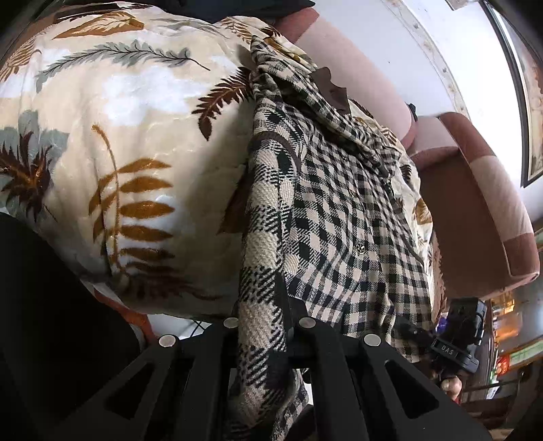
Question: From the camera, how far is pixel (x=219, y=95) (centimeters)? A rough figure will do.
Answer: Approximately 20 cm

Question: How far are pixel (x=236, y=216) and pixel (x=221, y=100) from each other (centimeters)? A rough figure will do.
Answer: Approximately 14 cm

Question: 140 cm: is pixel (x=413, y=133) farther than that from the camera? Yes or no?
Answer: No

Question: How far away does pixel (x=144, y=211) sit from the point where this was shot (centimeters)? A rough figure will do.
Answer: Approximately 13 cm

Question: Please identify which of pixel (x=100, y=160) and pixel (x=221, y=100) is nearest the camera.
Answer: Pixel (x=100, y=160)

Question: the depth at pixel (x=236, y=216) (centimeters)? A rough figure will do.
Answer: Approximately 17 cm

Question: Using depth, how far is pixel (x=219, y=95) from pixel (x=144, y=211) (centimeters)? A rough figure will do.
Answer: Approximately 16 cm

